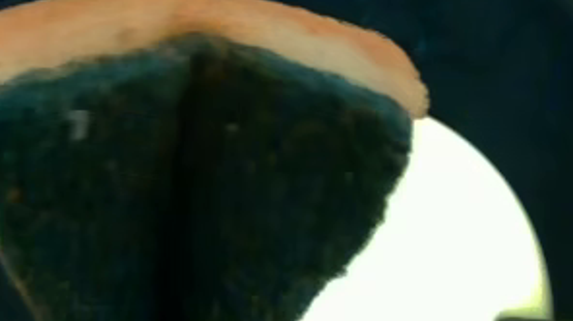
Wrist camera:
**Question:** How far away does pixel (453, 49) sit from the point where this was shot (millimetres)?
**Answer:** 285 millimetres.

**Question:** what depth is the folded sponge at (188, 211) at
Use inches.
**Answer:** 3.0 inches.

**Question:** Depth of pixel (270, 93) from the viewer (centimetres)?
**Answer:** 7.2 centimetres.

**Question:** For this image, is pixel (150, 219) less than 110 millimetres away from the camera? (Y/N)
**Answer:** Y.

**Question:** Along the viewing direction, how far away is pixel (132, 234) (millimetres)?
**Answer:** 72 millimetres.

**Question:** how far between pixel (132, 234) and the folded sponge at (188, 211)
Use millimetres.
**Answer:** 8 millimetres.

